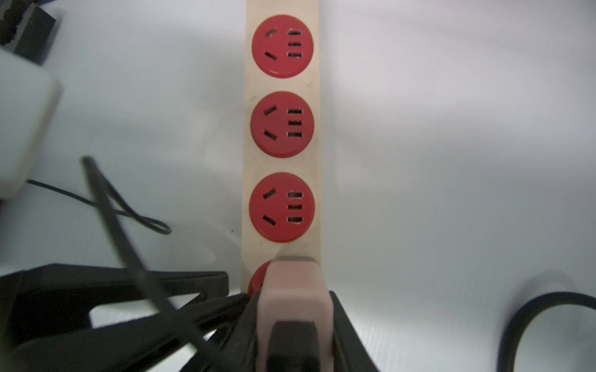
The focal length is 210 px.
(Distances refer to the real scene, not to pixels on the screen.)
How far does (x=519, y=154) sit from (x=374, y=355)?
172 mm

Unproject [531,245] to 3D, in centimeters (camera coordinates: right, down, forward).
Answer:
(17.2, 4.2, 15.0)

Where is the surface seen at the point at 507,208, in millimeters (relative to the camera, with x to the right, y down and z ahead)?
(156, 17, 152)

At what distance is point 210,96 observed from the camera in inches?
5.97

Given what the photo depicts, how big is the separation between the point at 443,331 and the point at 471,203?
0.283 feet

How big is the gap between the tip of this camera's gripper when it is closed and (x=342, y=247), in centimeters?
6.2

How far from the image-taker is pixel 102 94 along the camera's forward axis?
15.0 centimetres

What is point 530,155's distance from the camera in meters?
0.15

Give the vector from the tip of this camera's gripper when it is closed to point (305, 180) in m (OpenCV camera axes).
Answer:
(0.007, -0.052, 0.024)

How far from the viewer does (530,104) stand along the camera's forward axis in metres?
0.16

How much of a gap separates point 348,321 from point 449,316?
0.394 feet

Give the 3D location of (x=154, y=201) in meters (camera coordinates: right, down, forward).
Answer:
(-0.096, 0.012, 0.145)

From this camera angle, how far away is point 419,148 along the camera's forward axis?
0.503 ft

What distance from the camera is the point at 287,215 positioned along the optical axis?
0.384 ft

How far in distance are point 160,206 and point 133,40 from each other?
0.381 ft

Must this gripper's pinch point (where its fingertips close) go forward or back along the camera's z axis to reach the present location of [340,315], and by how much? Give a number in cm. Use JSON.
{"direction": "back", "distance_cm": 1.8}

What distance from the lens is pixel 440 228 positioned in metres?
0.15

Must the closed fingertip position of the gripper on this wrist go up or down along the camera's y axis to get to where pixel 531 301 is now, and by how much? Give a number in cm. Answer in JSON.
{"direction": "down", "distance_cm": 2.7}

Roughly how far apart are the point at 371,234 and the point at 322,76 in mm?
112

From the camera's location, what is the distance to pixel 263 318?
0.07 m

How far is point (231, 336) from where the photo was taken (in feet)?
0.23

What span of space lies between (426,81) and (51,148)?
0.27 metres
